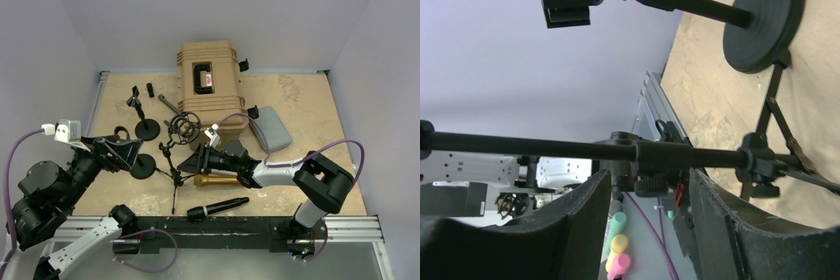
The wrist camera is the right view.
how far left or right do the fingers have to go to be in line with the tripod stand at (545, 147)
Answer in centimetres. 6.3 centimetres left
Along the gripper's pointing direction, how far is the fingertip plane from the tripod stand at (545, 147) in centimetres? approximately 2.3 centimetres
